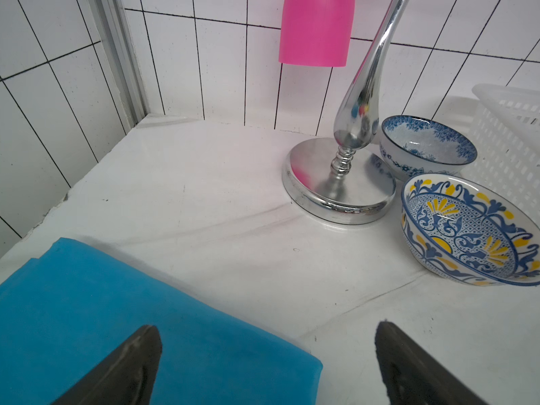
How far forward of the tool tip is the deeper ceramic bowl at 473,239, along the tool axis?
13.0 cm
How far do I shift left or right to line up with the deeper ceramic bowl at 473,239?
right by 22.1 cm
